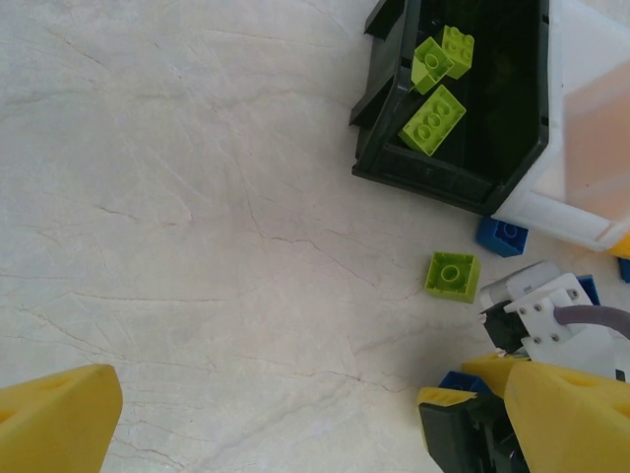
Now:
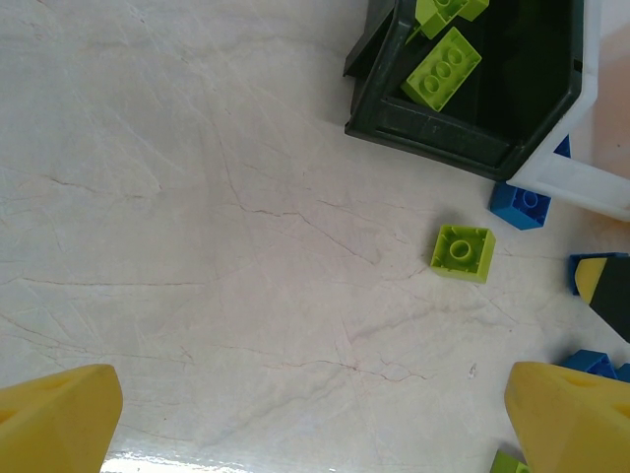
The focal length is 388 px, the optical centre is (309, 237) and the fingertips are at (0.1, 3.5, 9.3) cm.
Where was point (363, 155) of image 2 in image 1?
[365, 191]
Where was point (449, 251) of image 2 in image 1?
[441, 275]
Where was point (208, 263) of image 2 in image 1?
[231, 282]
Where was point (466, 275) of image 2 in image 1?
[455, 296]
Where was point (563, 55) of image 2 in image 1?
[533, 112]
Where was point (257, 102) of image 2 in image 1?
[274, 145]
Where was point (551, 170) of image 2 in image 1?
[529, 207]
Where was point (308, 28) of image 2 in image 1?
[318, 83]
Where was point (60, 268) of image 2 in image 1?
[105, 284]
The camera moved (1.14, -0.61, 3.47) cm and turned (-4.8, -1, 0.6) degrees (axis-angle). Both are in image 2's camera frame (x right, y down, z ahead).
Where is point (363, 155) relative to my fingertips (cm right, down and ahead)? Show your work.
Match in image 1: (365, 191)
Lens distortion: small
Corrected for the turn = (365, 191) rotated by (4.8, 1, -0.6) degrees = (372, 157)
Shift in x = 372 − 363 = 9 px, too small to triangulate
Estimated depth ≈ 26.1 cm
Right of the camera = (x − centre x) × depth ÷ focal length = (363 − 309) × 26.1 ÷ 388 = 3.6 cm
Down from the camera = (y − centre y) × depth ÷ focal length = (155 − 237) × 26.1 ÷ 388 = -5.5 cm
From the fingertips = (right, down, depth) − fingertips = (3.6, -5.5, 26.1) − (0.1, 3.5, 9.3) = (3.5, -9.0, 16.8) cm
Is that point where the fingertips would close? no
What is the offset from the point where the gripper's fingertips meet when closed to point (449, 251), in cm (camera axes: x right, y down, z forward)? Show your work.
Match in image 1: (441, 275)
Lens distortion: small
Corrected for the turn = (441, 275) rotated by (4.8, 1, -0.6) degrees = (448, 241)
Shift in y = 241 − 251 = -10 px
Pixels from centre = 241 − 237 = 4 px
Depth = (focal length × move down − pixels from centre × move ahead) ÷ shift = (388 × (-0.61) − 4 × 3.47) ÷ (-10) = (-236.68 − 13.88) ÷ (-10) = -250.56 ÷ (-10) = 25.1 cm
Right of the camera = (x − centre x) × depth ÷ focal length = (449 − 309) × 25.1 ÷ 388 = 9.1 cm
Down from the camera = (y − centre y) × depth ÷ focal length = (251 − 237) × 25.1 ÷ 388 = 0.9 cm
From the fingertips = (right, down, depth) − fingertips = (9.1, 0.9, 25.1) − (0.1, 3.5, 9.3) = (9.0, -2.6, 15.8) cm
Is that point where the fingertips would close? no
